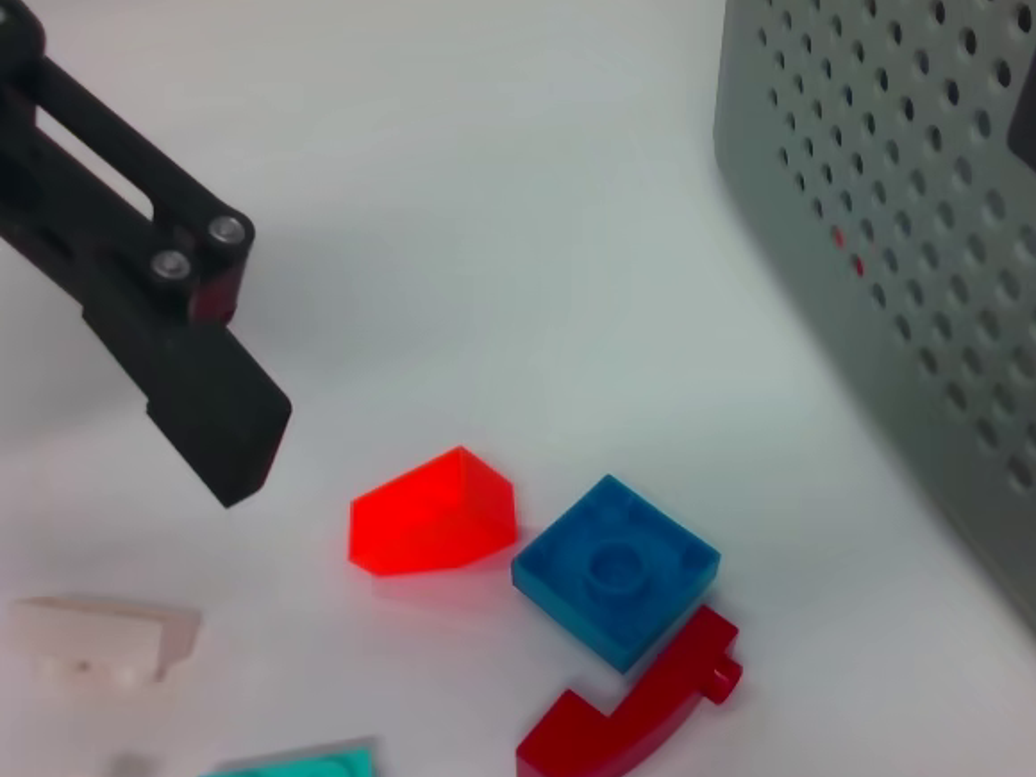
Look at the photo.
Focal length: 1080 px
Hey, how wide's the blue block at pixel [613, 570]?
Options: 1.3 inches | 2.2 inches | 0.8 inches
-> 1.3 inches
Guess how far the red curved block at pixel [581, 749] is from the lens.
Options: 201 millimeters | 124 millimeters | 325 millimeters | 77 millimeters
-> 201 millimeters
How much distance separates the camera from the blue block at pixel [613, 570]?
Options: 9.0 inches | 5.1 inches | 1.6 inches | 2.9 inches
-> 9.0 inches
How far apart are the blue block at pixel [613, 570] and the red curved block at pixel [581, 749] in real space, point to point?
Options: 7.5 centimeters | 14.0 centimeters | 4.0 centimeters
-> 4.0 centimeters
